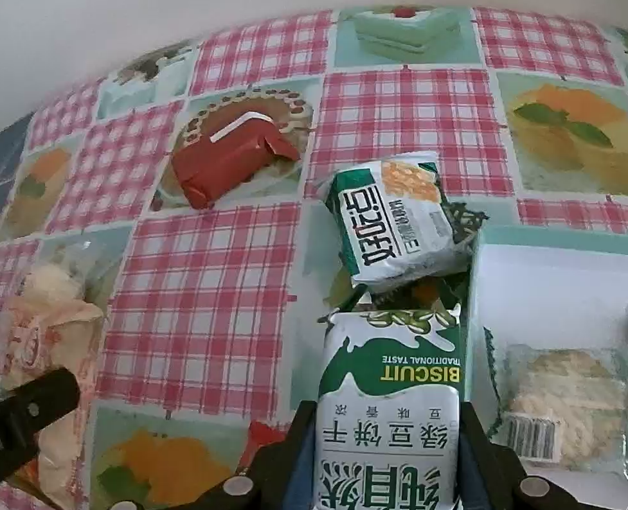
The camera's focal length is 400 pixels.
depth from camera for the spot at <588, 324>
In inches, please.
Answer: Roughly 6.1 inches from the viewpoint.
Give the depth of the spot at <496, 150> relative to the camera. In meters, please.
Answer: About 0.223 meters from the camera.
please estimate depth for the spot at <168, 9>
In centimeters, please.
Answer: Maybe 36.1 centimeters.
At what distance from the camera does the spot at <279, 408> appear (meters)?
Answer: Its depth is about 0.176 meters.
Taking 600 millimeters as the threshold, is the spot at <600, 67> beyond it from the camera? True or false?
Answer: False.
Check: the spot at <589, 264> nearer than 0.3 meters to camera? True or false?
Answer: True.
